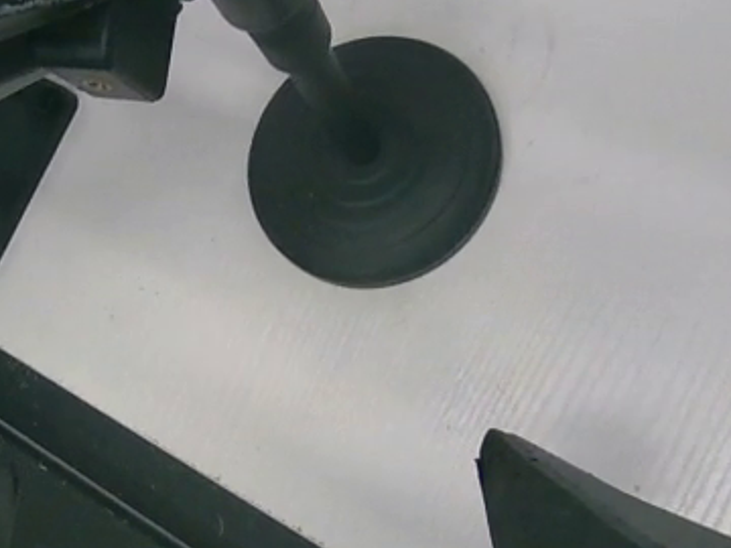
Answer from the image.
Pixel (145, 139) closer than pixel (687, 488)? (Y/N) Answer: N
Tell me the distance from the camera to pixel (476, 141). Answer: approximately 13.5 inches
Checking: how far is pixel (561, 15) from my camera right now? Answer: approximately 14.2 inches
Please tell me the depth of pixel (141, 311) as seen from the camera. Answer: approximately 15.1 inches
What's the depth of pixel (476, 510) in this frame? Answer: approximately 12.7 inches
What's the distance to pixel (230, 240) from the camera position? Answer: approximately 14.9 inches
